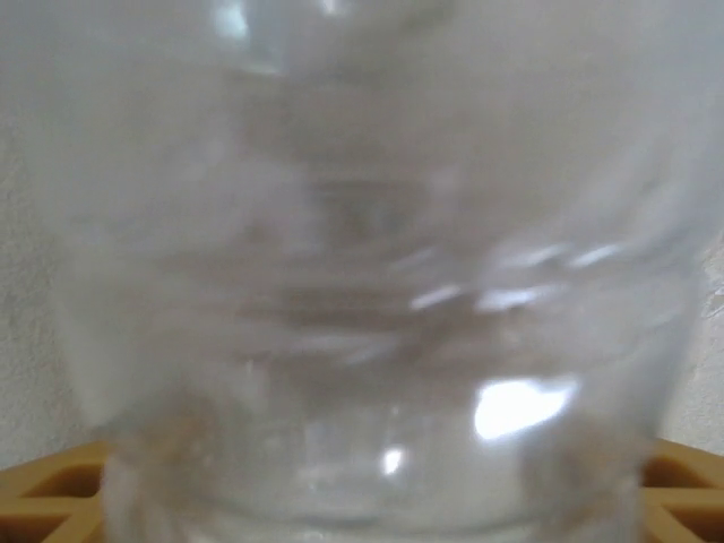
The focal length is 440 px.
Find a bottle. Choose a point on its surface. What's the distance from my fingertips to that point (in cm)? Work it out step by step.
Where the fingertips would meet: pixel (361, 429), depth ~ 9.4 cm
Bottle: pixel (362, 283), depth ~ 8.8 cm
Ahead = object depth - fingertip depth = 8.8 - 9.4 = -0.6 cm
Right of the fingertips ~ 0.0 cm
Down from the fingertips ~ -3.1 cm
Total distance = sqrt(ahead**2 + right**2 + down**2) = sqrt((-0.6)**2 + 0.0**2 + (-3.1)**2) = 3.2 cm
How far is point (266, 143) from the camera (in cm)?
7.9
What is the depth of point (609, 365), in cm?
10.0
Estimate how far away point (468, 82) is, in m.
0.08
